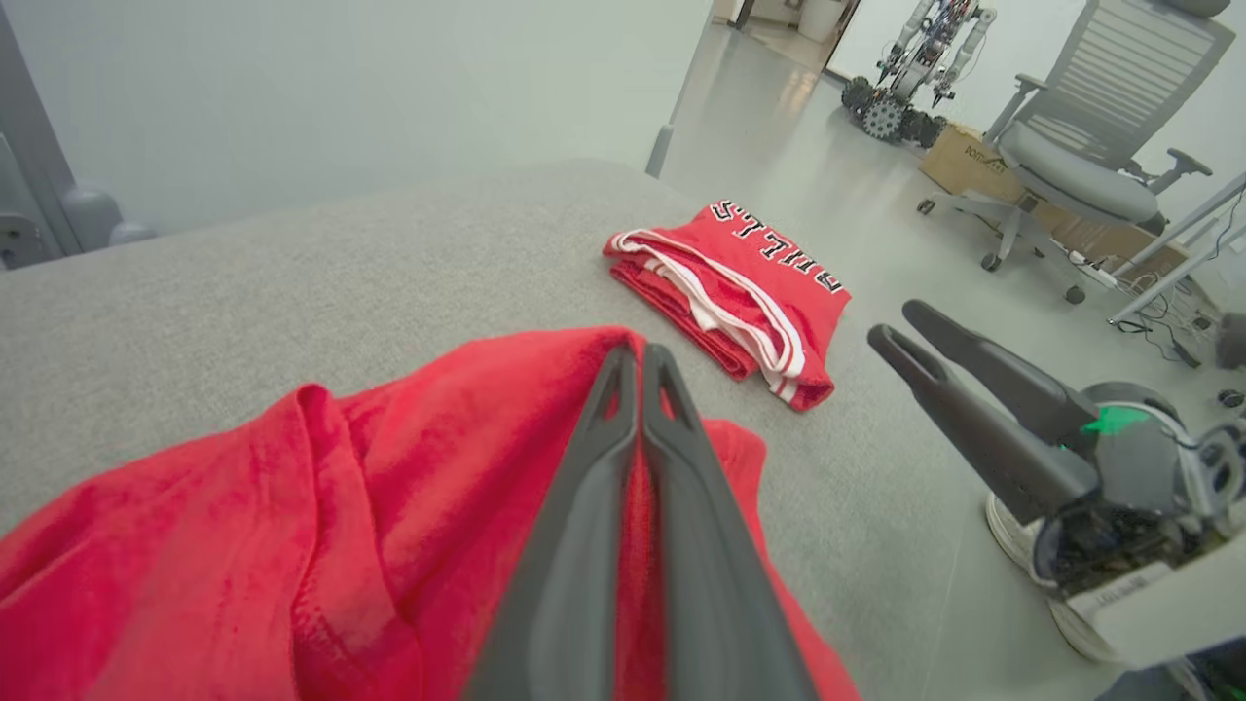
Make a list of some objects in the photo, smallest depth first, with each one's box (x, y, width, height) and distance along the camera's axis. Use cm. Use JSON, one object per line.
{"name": "folded red jersey", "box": [604, 201, 247, 210], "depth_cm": 36.1}
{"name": "gray office chair", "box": [918, 0, 317, 304], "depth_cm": 174.2}
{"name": "cardboard box", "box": [920, 124, 268, 157], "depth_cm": 229.1}
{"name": "wheeled robot", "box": [842, 0, 155, 148], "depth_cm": 287.1}

